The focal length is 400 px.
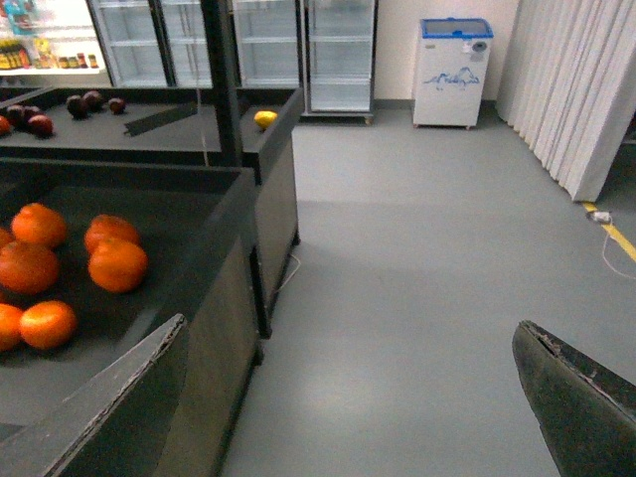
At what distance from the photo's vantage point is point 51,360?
0.62 meters

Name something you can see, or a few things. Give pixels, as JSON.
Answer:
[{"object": "lemon", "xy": [265, 119]}]

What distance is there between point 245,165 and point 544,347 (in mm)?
1042

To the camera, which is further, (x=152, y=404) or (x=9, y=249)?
(x=9, y=249)

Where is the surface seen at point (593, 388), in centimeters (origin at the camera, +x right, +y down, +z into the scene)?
(5.2, 2.8, 7.5)

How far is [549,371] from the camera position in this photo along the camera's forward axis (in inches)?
3.40

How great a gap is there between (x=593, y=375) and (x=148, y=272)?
811 millimetres

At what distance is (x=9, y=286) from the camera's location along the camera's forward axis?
719 mm

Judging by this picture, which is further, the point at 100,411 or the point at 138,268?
the point at 138,268

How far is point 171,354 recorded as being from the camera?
3.49 inches

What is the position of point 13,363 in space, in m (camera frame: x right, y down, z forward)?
(-0.481, 0.189, 0.617)

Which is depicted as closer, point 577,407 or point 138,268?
point 577,407

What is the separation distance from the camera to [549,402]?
8.7cm

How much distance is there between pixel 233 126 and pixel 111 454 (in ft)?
3.23

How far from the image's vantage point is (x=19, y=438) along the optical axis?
0.06 meters

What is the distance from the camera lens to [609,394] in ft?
0.24

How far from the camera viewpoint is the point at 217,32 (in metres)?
0.88

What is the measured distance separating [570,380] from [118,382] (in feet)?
0.29
